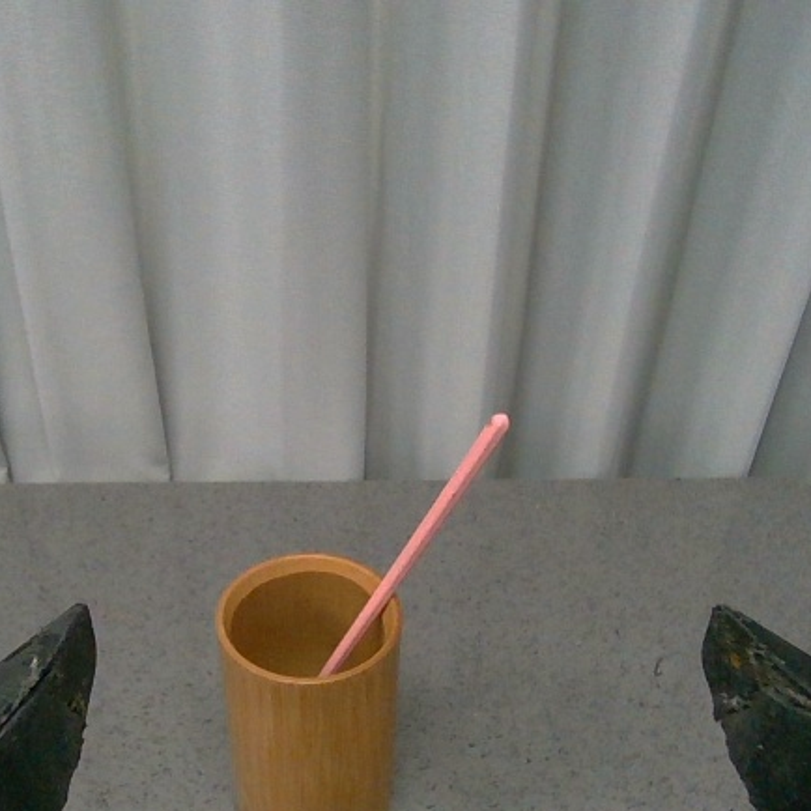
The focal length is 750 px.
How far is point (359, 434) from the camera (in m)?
0.649
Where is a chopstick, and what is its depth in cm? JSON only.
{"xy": [419, 542], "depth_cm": 31.2}
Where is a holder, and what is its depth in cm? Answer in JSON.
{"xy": [307, 731], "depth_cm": 30.5}
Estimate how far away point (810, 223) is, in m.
0.559
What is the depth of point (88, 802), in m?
0.384
